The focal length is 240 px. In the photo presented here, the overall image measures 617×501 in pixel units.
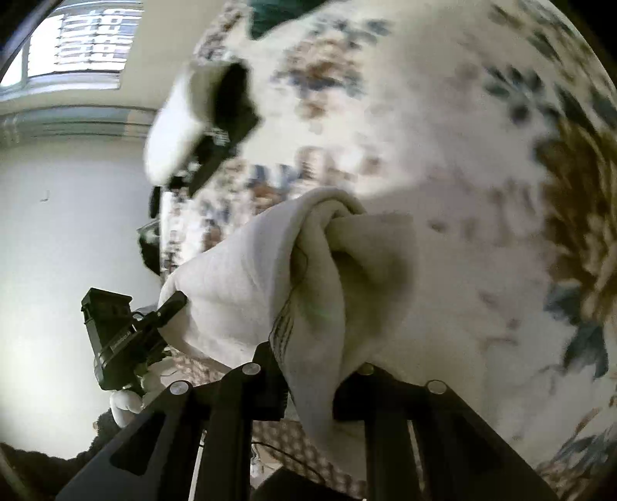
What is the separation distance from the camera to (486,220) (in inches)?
6.06

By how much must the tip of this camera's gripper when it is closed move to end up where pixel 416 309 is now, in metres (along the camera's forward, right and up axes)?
(0.074, 0.101, -0.007)

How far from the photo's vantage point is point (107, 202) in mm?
1538

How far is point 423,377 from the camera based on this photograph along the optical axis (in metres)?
0.192

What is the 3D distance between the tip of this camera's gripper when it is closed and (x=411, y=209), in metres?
0.153

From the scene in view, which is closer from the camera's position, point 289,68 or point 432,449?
point 432,449

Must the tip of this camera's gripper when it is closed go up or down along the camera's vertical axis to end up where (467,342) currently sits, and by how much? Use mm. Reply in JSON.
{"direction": "down", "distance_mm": 33}

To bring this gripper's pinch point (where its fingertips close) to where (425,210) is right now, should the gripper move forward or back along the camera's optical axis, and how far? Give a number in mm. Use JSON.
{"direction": "forward", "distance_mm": 67}

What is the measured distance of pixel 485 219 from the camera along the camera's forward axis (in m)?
0.155

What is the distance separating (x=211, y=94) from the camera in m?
0.394

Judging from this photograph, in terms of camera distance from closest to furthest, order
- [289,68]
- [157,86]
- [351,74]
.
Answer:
[351,74], [289,68], [157,86]

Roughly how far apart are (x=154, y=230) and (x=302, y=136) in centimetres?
173.4

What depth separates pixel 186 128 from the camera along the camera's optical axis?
39.5 cm

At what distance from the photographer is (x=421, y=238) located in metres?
0.200

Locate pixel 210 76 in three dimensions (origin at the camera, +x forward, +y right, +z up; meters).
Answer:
(0.391, -0.224, 0.431)

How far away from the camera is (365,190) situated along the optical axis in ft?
0.799

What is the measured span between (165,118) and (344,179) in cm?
49.8

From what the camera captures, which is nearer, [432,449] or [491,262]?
[432,449]

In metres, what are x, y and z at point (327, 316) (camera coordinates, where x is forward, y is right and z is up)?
(0.083, 0.007, -0.019)

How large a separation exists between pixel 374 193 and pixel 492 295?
154 mm

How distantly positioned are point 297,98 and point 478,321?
38.1 cm

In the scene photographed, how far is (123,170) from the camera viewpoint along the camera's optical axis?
1636 mm

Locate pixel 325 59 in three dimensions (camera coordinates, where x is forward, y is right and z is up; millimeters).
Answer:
(265, 28, 313)

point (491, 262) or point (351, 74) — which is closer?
point (491, 262)

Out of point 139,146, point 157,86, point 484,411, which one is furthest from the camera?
point 139,146

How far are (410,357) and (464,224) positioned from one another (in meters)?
0.134

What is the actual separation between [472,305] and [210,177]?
1.848ft
